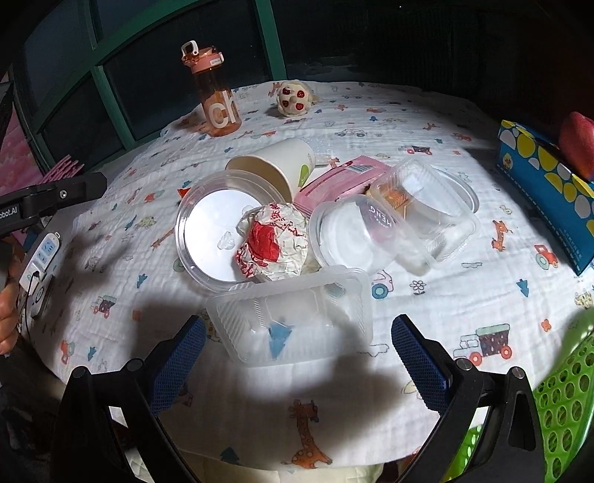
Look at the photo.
1. how wide would u say the red-and-white wrapper at (273, 250) is
[millimeters] Leave out the unit.
41
2. The red-and-white wrapper at (273, 250) is how far from the pink packet at (349, 178)? [millimeters] Leave out the unit.
132
3. Could you estimate how far the red-and-white wrapper at (273, 250) is from the camera? [millimeters] Leave out the unit.
138
